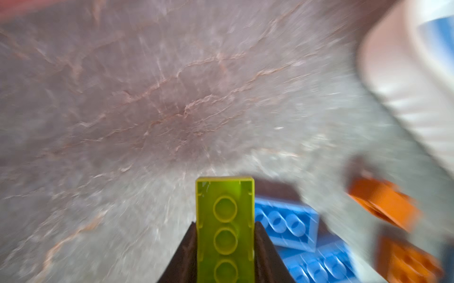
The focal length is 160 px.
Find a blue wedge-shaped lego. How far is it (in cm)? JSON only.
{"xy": [289, 221], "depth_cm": 14.4}
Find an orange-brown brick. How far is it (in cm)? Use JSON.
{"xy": [377, 196], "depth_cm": 13.3}
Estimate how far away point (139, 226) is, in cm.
17.1
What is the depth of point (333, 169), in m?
0.163
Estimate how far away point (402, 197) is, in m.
0.131
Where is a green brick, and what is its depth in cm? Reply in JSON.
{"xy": [224, 198], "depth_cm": 8.5}
